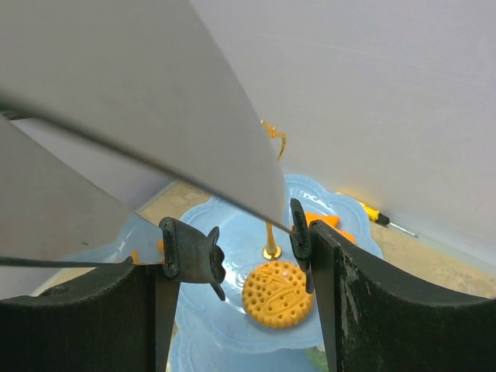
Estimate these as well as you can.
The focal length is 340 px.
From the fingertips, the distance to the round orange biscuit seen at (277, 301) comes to 91 millimetres.
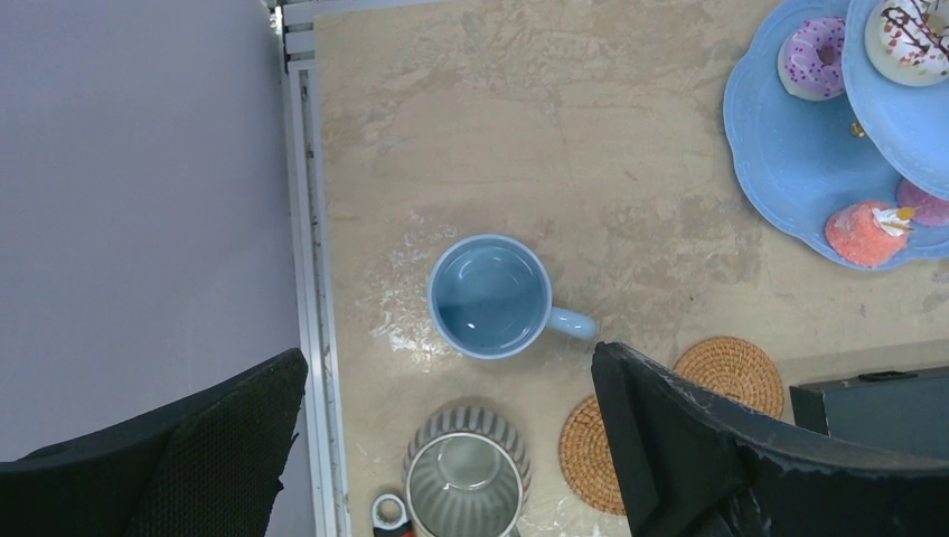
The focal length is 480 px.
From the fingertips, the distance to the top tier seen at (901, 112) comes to 379 millimetres.
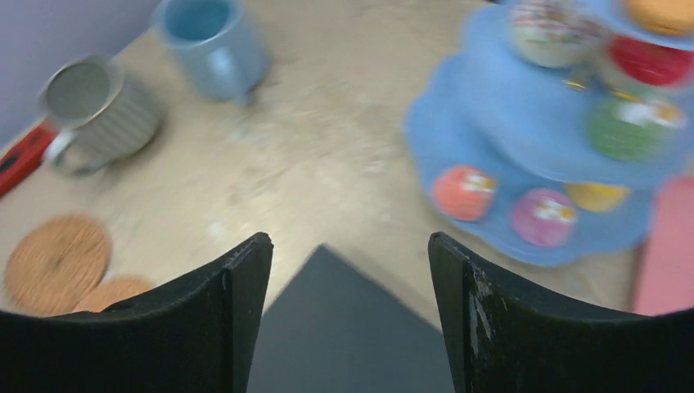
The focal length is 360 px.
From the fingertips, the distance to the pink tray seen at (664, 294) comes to 337 millimetres.
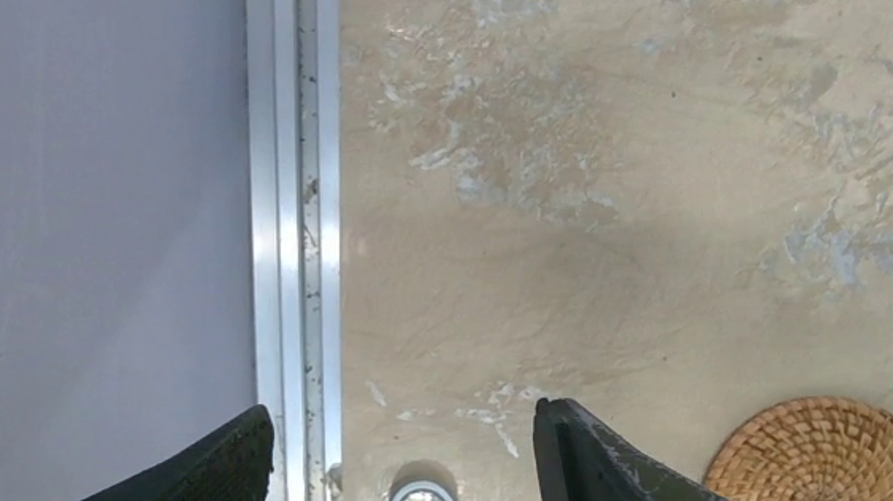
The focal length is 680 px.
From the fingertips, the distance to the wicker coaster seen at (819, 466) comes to 244 millimetres.
